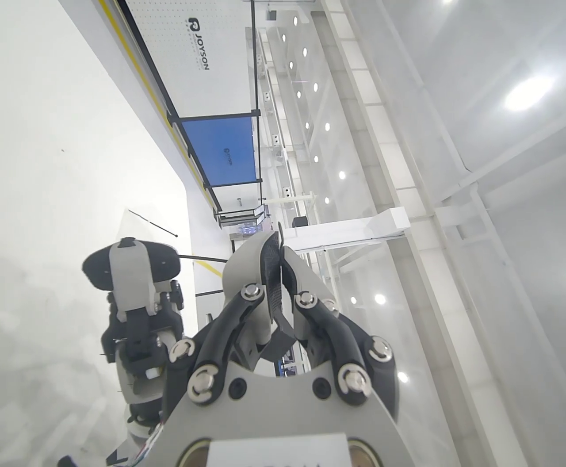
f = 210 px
Prompt: Is point [175, 128] nearer the camera than point [244, 66] is?
Response: no

Prompt: Work out which of point [199, 200] and point [472, 217] is closer to the camera. Reply in plain English.
Response: Out of point [199, 200] and point [472, 217], closest to the camera is point [472, 217].

Prompt: Which has more distance from the camera: point [306, 120] or point [502, 380]? Reply in plain English.
Response: Between point [502, 380] and point [306, 120], the object deeper in the scene is point [306, 120].

Prompt: How distant is point [472, 217] from point [306, 120] in m? Reply in plain English.
Response: The segment joining point [306, 120] and point [472, 217] has a length of 4.2 m.

Prompt: Could you estimate how far point [422, 269] is from the camera in m? Reply in plain English.
Response: Point [422, 269] lies at roughly 2.2 m from the camera.

Prompt: How far would I have to move to get from point [199, 200] to point [502, 380] in a straight line in m? Reply in plain English.
Response: Between point [199, 200] and point [502, 380], the distance is 3.9 m.

